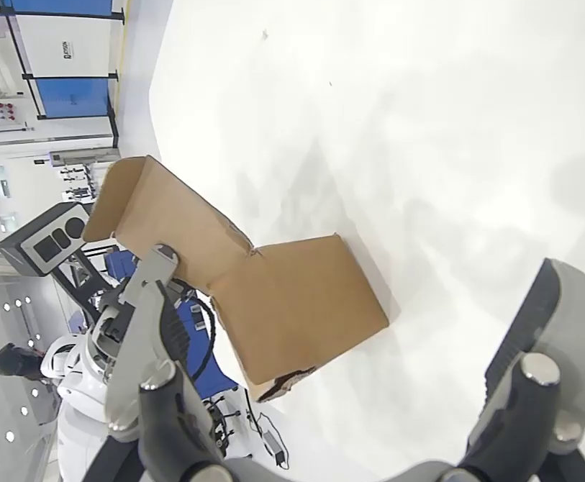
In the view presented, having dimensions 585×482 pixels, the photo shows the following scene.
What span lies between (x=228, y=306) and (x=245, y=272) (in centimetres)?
2.4

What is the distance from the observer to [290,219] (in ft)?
1.13

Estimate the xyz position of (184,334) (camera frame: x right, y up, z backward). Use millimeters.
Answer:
(-34, -31, -114)

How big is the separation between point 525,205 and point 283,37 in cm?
23.9

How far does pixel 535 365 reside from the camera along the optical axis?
0.221 ft

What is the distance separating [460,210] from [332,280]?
9.8cm

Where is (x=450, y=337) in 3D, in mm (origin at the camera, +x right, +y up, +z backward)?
(100, -60, -203)

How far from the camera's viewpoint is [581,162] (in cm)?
13.1

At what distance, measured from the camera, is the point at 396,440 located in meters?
0.27

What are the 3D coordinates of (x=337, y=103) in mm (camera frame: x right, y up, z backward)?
(35, 99, -254)

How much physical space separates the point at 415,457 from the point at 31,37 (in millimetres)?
5667

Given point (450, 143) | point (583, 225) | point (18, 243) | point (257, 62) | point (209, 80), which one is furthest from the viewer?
point (209, 80)

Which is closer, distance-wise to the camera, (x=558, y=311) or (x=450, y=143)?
(x=558, y=311)

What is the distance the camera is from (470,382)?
7.69 inches

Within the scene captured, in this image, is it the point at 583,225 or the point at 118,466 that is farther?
the point at 583,225

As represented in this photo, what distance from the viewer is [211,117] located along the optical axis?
46.8cm

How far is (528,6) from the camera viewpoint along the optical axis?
0.14m

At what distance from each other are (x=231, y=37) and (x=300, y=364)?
0.34 meters

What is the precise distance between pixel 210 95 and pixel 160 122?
11.55 inches

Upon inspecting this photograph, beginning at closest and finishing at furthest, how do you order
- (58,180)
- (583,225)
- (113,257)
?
(583,225) → (113,257) → (58,180)

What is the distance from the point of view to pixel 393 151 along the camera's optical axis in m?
0.22

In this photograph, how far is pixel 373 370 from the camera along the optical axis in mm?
276

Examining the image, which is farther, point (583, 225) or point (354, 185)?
point (354, 185)
